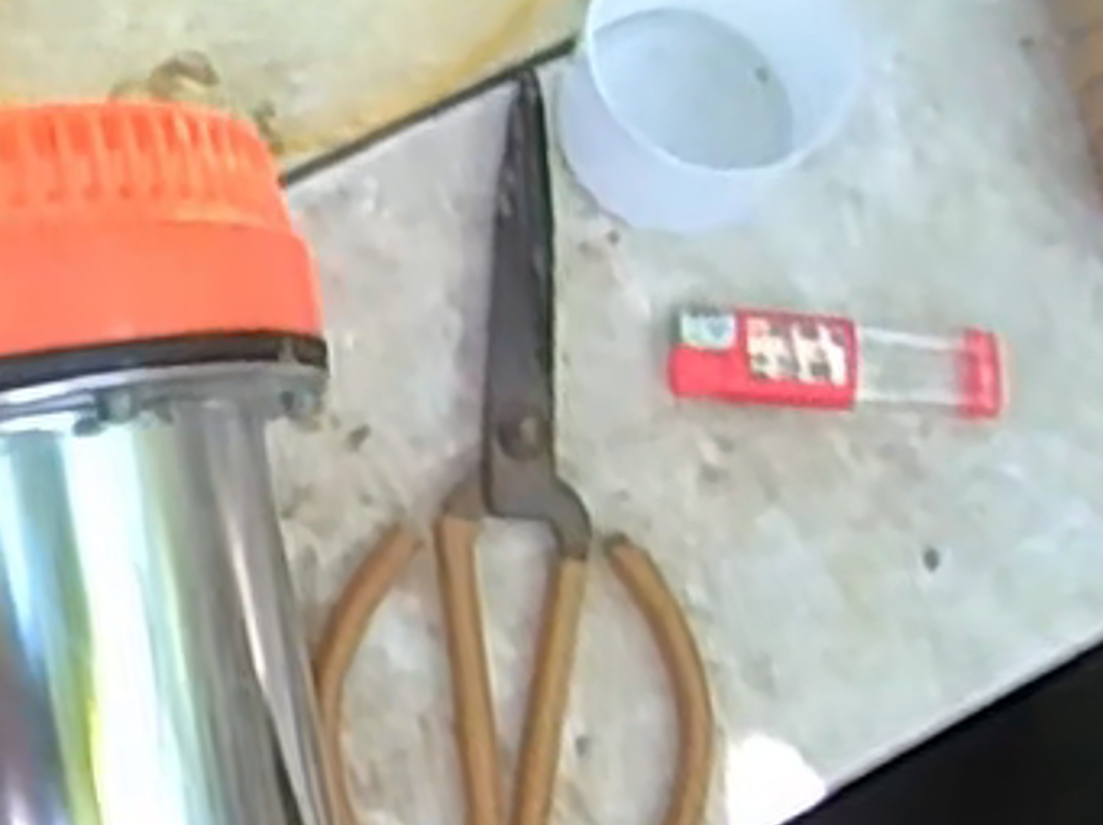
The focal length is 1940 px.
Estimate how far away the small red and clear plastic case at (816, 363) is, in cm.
49.1
